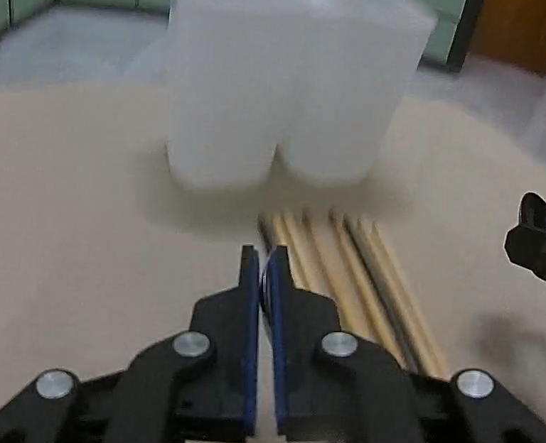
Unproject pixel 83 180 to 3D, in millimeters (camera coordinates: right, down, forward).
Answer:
(-112, -22, 242)

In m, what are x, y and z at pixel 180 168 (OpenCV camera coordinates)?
(-0.055, -0.031, 0.253)

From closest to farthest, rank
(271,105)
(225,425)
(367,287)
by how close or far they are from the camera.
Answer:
(225,425) → (367,287) → (271,105)

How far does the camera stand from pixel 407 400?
0.228ft

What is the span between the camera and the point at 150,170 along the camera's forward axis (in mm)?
260

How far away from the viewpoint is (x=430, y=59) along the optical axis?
1.97m

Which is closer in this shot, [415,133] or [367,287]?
[367,287]

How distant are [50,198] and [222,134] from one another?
0.11 m

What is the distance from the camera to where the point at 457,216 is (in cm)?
27.8

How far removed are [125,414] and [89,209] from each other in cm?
18.1

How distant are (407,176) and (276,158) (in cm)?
9.6

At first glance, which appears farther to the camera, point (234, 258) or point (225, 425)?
point (234, 258)

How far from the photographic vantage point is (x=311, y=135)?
0.865ft

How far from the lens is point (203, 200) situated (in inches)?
9.79

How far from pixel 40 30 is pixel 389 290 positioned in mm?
2037

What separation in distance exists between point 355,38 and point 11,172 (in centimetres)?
21.7

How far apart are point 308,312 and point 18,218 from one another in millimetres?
183

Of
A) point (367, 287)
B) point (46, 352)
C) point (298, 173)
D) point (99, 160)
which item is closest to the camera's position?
point (46, 352)

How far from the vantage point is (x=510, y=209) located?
0.968ft

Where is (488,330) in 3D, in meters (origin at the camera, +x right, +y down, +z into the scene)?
(0.113, 0.061, 0.208)

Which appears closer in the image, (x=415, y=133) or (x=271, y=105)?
(x=271, y=105)

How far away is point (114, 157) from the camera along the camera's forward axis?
26.3 centimetres

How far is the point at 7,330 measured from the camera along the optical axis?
0.532 feet
